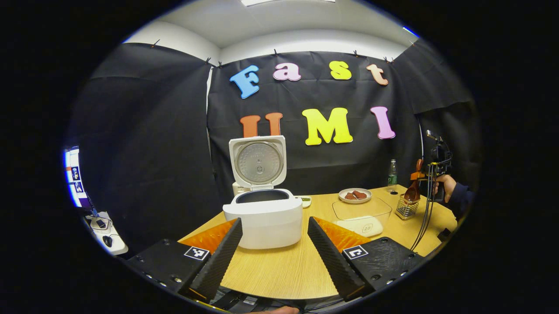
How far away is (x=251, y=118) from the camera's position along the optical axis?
1.021 meters

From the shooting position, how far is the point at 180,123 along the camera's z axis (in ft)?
2.519

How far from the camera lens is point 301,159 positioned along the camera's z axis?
0.977 meters

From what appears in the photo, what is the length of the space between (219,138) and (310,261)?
105.2 cm

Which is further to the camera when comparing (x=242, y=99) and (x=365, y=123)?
(x=242, y=99)

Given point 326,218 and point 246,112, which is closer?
point 326,218

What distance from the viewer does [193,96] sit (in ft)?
2.766

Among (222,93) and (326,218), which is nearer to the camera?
(326,218)

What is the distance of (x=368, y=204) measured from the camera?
582mm

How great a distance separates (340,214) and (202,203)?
920mm

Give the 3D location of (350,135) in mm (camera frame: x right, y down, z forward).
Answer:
(519, -200, 916)

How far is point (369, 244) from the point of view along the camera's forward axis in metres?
0.065

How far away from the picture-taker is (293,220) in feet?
1.130

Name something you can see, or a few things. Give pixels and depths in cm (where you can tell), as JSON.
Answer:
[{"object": "white rice cooker", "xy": [262, 220], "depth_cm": 32.4}, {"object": "wire chopstick holder", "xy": [406, 209]}, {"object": "cable", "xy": [425, 220]}]

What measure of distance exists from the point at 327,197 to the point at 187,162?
0.971 m

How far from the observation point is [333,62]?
34.49 inches

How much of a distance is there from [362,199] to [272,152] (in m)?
0.553

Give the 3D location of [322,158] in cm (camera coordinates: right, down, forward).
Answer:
(30.5, -0.4, 95.7)
